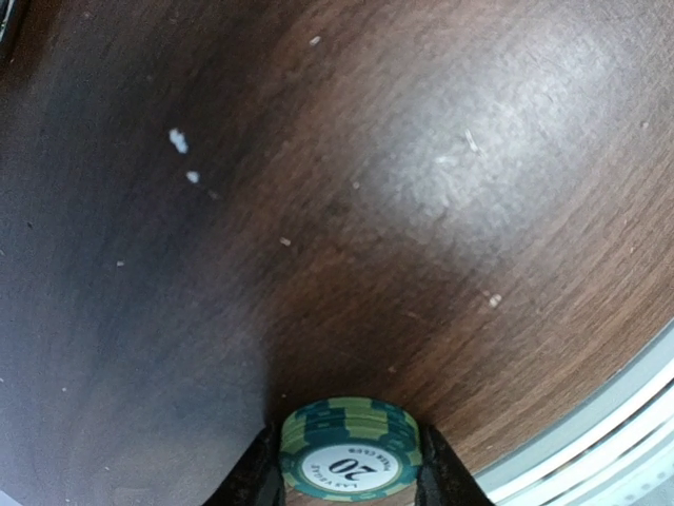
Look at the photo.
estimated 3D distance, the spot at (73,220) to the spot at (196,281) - 34 millimetres.
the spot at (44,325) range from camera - 79 millimetres.
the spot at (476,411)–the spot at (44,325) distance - 128 millimetres.
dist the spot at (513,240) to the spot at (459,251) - 11 millimetres.
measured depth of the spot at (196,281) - 70 millimetres.
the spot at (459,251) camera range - 65 millimetres.
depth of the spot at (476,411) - 87 millimetres.
